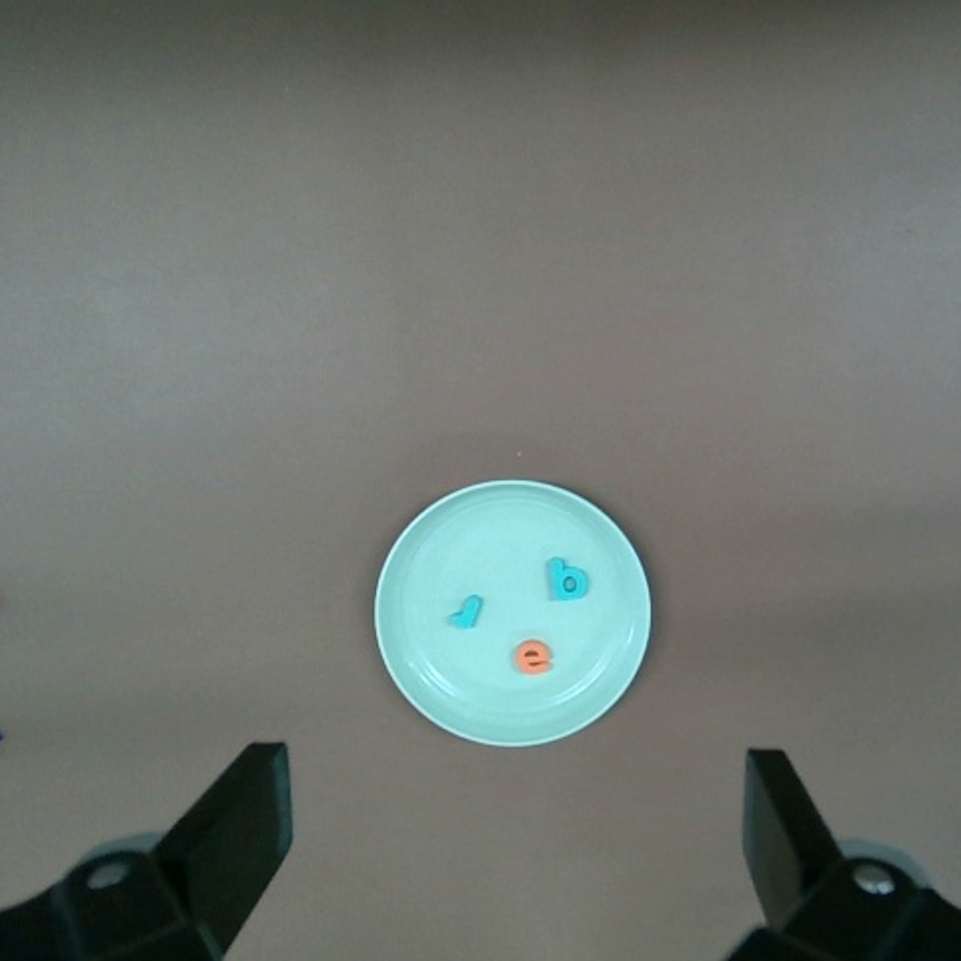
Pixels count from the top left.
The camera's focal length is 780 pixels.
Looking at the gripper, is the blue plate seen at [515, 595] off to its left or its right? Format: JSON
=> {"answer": "left"}
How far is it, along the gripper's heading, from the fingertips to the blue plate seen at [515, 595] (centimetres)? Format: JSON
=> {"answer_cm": 41.1}
